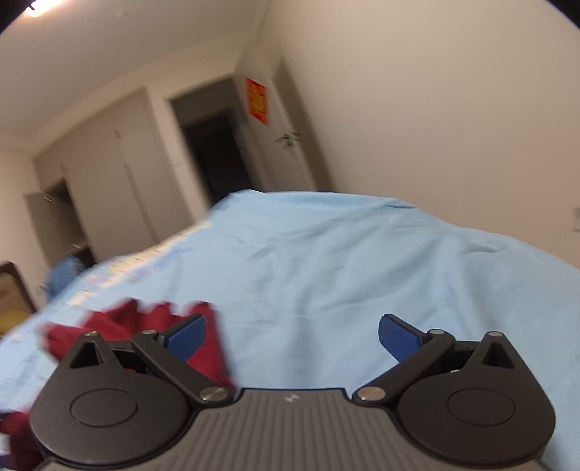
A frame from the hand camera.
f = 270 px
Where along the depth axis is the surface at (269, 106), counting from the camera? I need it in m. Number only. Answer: 2.16
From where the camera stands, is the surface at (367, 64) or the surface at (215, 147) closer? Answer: surface at (367, 64)
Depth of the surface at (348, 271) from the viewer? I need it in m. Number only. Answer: 0.25
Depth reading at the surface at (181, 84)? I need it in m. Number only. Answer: 2.45
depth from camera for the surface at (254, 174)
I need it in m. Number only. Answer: 4.29
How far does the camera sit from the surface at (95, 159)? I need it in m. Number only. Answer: 2.33
